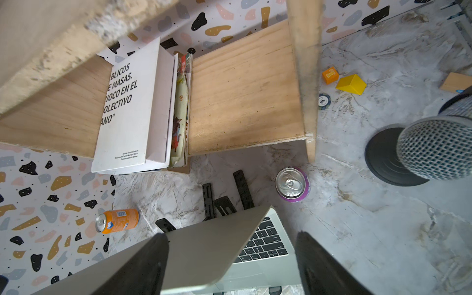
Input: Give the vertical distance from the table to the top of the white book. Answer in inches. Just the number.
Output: 11.5
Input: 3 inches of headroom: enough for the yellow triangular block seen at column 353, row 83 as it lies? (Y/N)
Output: Y.
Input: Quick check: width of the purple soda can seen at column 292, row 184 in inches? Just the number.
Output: 2.4
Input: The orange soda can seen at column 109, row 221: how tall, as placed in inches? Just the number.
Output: 4.6
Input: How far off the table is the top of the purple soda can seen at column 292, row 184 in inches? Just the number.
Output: 4.6
